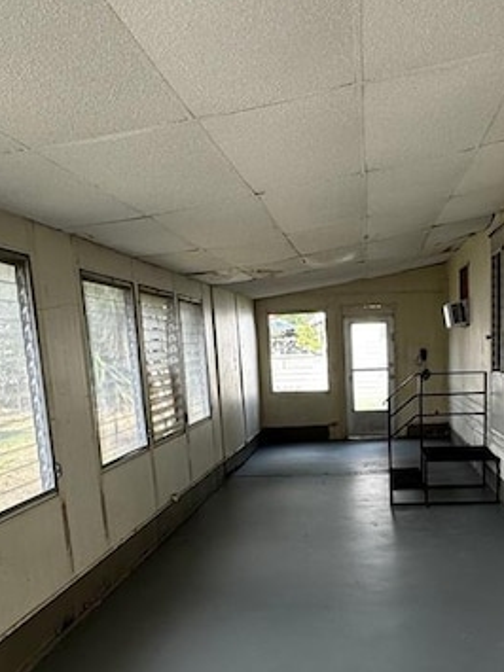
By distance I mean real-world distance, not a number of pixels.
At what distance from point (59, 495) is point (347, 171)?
245cm

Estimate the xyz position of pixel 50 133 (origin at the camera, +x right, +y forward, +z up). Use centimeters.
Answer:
(-68, 253, 67)

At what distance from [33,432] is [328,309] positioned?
6.64 meters

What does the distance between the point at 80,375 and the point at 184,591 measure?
155cm

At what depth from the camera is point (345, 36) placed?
2.07 m

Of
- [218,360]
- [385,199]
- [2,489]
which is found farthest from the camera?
[218,360]

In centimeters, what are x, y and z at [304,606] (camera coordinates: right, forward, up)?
(32, 350, -168)

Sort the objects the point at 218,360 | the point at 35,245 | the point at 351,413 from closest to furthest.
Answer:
the point at 35,245, the point at 218,360, the point at 351,413

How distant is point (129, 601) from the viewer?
12.9 ft

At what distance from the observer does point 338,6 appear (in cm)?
189

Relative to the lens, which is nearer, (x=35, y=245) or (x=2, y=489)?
(x=2, y=489)

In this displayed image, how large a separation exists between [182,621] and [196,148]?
2.55 m

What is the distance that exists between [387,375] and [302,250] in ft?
13.4

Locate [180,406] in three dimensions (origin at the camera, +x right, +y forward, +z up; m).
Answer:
(-0.62, 6.02, -0.75)

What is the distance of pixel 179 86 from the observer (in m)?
2.28

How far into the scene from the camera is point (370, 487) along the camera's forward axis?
6378 millimetres

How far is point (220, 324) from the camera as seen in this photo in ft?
25.5

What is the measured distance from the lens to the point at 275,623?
10.8 ft

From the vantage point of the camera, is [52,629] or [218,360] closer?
[52,629]

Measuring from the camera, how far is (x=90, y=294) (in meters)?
4.45

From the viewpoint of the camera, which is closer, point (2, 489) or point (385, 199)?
point (2, 489)

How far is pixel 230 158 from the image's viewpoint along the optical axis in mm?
3083

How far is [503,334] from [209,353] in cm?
324
